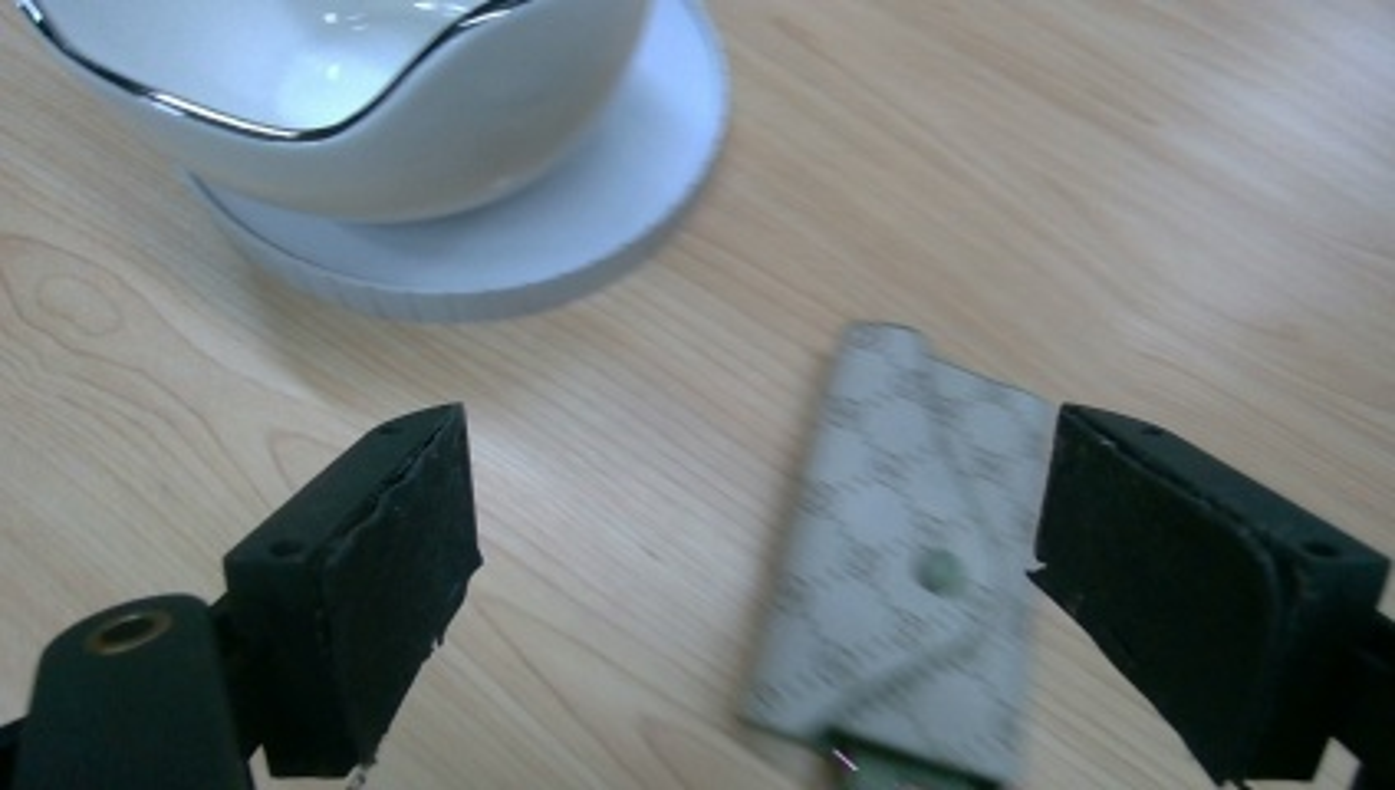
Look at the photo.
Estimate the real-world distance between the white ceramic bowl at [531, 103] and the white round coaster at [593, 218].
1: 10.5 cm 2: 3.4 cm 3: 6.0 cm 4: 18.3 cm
3

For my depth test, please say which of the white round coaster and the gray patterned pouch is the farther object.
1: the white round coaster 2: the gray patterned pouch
1

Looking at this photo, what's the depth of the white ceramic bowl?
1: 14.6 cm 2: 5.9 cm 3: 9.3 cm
1

